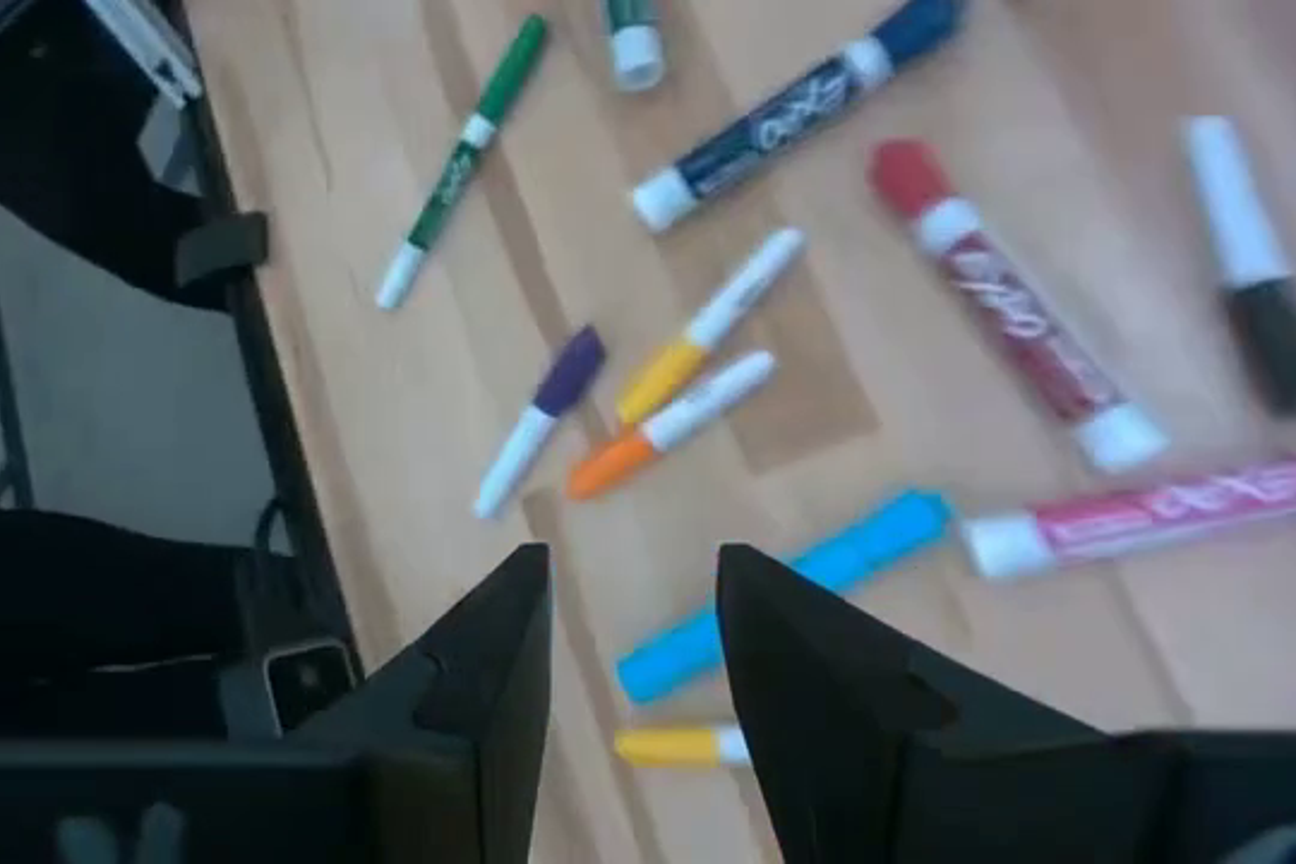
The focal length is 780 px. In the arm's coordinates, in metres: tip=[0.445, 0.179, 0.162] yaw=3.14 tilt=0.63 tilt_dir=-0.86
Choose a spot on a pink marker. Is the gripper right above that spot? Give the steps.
Pink marker: pixel (1098, 526)
Spot straight below the gripper: (808, 537)
Gap right in the image ≈ 0.081 m
Gap up in the image ≈ 0.005 m
Image right, in the arm's axes = (cos(yaw), sin(yaw)) = (cos(3.14), sin(3.14)) = (-1.000, 0.002)
Image up, in the arm's axes = (-sin(yaw), cos(yaw)) = (-0.002, -1.000)
Move = gap right * image right + gap up * image up = 0.081 * (-1.000, 0.002) + 0.005 * (-0.002, -1.000) = (-0.081, -0.005) m
New position = tip + move = (0.445, 0.179) + (-0.081, -0.005) = (0.364, 0.174) m
Distance to move = sqrt((-0.081)^2 + (-0.005)^2) = 0.081 m
Lined up (within 0.02 m)? 0.081 >= 0.02, so no
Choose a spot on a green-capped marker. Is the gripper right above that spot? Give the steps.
Green-capped marker: pixel (522, 56)
Spot straight below the gripper: (808, 537)
Gap right in the image ≈ -0.104 m
Gap up in the image ≈ 0.193 m
Image right, in the arm's axes = (cos(yaw), sin(yaw)) = (cos(3.14), sin(3.14)) = (-1.000, 0.002)
Image up, in the arm's axes = (-sin(yaw), cos(yaw)) = (-0.002, -1.000)
Move = gap right * image right + gap up * image up = -0.104 * (-1.000, 0.002) + 0.193 * (-0.002, -1.000) = (0.104, -0.193) m
New position = tip + move = (0.445, 0.179) + (0.104, -0.193) = (0.549, -0.014) m
Distance to move = sqrt(0.104^2 + (-0.193)^2) = 0.219 m
Lined up (within 0.02 m)? 0.219 >= 0.02, so no
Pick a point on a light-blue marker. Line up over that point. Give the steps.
Light-blue marker: pixel (901, 529)
Spot straight below the gripper: (808, 537)
Gap right in the image ≈ 0.030 m
Gap up in the image ≈ 0.003 m
Image right, in the arm's axes = (cos(yaw), sin(yaw)) = (cos(3.14), sin(3.14)) = (-1.000, 0.002)
Image up, in the arm's axes = (-sin(yaw), cos(yaw)) = (-0.002, -1.000)
Move = gap right * image right + gap up * image up = 0.030 * (-1.000, 0.002) + 0.003 * (-0.002, -1.000) = (-0.030, -0.003) m
New position = tip + move = (0.445, 0.179) + (-0.030, -0.003) = (0.415, 0.176) m
Distance to move = sqrt((-0.030)^2 + (-0.003)^2) = 0.030 m
Lined up to begin with (within 0.02 m)? 0.030 >= 0.02, so no
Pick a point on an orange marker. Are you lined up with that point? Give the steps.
Orange marker: pixel (726, 387)
Spot straight below the gripper: (808, 537)
Gap right in the image ≈ -0.025 m
Gap up in the image ≈ 0.052 m
Image right, in the arm's axes = (cos(yaw), sin(yaw)) = (cos(3.14), sin(3.14)) = (-1.000, 0.002)
Image up, in the arm's axes = (-sin(yaw), cos(yaw)) = (-0.002, -1.000)
Move = gap right * image right + gap up * image up = -0.025 * (-1.000, 0.002) + 0.052 * (-0.002, -1.000) = (0.025, -0.052) m
New position = tip + move = (0.445, 0.179) + (0.025, -0.052) = (0.470, 0.127) m
Distance to move = sqrt(0.025^2 + (-0.052)^2) = 0.058 m
Lined up (within 0.02 m)? 0.058 >= 0.02, so no
